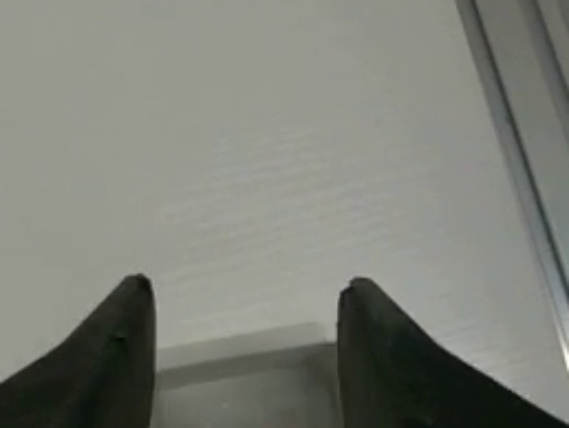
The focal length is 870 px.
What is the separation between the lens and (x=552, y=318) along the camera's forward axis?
0.379 metres

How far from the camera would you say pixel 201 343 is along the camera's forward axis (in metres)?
0.375

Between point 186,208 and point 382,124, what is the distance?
0.097 m

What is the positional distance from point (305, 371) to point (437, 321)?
61 millimetres

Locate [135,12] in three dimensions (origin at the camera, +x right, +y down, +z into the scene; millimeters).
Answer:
(-72, -97, 412)

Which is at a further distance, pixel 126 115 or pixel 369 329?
pixel 126 115

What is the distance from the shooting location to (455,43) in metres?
0.405

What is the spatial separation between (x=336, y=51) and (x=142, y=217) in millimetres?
118

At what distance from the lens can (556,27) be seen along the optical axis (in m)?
0.418

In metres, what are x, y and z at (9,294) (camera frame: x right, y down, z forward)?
(-0.121, 0.035, 0.382)

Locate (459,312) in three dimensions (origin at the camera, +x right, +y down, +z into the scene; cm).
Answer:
(7.5, 4.2, 37.7)

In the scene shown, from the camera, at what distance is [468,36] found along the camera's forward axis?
41.5 centimetres

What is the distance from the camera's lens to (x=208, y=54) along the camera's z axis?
1.333ft

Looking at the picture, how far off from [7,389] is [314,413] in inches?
10.99

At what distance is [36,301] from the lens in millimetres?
382

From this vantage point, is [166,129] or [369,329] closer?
[369,329]

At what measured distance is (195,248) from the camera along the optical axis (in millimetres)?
385

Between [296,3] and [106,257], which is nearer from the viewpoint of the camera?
[106,257]

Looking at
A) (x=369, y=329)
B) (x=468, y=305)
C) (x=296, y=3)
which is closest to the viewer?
(x=369, y=329)

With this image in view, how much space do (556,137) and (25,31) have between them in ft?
0.839

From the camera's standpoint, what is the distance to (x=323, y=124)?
0.397m

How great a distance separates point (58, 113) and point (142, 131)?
0.041 m

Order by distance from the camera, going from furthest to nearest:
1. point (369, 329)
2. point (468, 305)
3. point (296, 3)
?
point (296, 3)
point (468, 305)
point (369, 329)
